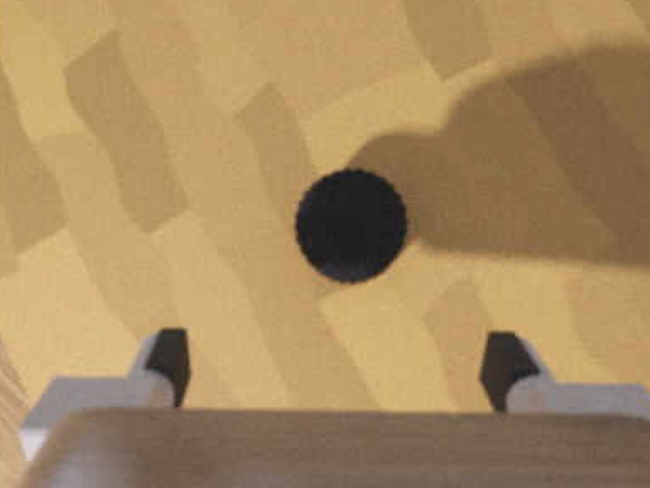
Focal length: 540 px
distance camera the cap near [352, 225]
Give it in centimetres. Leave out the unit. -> 19
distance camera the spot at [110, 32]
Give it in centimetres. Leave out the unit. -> 24
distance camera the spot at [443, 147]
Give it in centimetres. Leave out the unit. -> 22
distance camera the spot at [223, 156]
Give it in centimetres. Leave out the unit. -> 23
